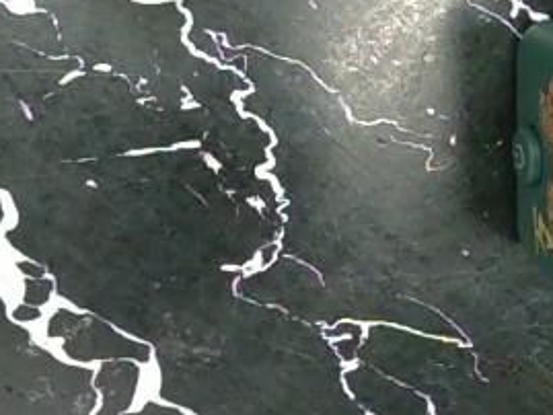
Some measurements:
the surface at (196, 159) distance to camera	21 cm.
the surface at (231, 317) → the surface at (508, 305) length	7 cm.
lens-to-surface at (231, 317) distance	22 cm.
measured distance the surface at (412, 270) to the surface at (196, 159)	6 cm.
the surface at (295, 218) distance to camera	21 cm.
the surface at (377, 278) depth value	22 cm.
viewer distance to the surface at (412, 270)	22 cm.
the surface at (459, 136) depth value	21 cm.
